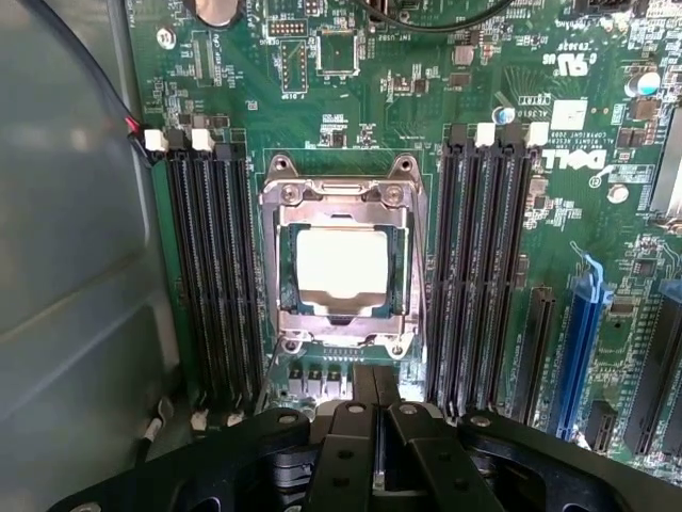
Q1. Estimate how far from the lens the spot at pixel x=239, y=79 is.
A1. 0.182 metres

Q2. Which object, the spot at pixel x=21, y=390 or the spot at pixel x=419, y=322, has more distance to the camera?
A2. The spot at pixel x=419, y=322

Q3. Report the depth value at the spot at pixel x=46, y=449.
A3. 0.146 metres

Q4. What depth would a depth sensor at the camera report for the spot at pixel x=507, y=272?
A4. 0.199 metres

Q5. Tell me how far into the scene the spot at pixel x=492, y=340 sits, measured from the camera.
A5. 0.212 metres

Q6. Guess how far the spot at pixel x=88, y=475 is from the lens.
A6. 0.170 metres

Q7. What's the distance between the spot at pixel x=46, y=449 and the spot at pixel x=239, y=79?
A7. 0.161 metres

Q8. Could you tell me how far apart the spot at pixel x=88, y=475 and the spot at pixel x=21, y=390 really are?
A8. 0.059 metres

